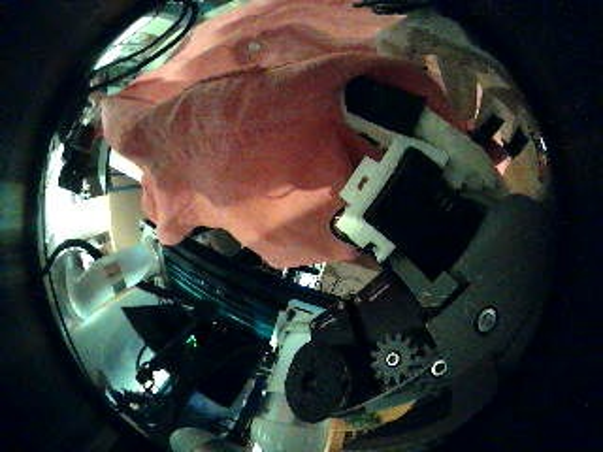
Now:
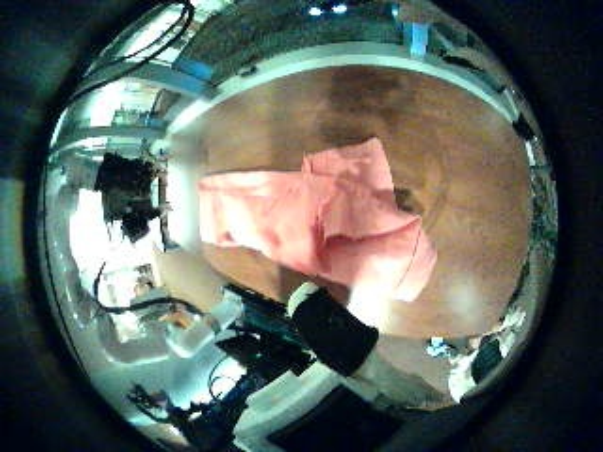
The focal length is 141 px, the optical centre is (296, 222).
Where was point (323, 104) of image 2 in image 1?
out of view
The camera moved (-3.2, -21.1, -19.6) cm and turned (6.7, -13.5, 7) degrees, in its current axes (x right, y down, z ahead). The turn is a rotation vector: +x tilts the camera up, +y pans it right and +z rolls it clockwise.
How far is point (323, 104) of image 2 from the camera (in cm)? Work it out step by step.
Same point in image 1: out of view, so can't triangulate
Estimated depth: about 23.9 cm
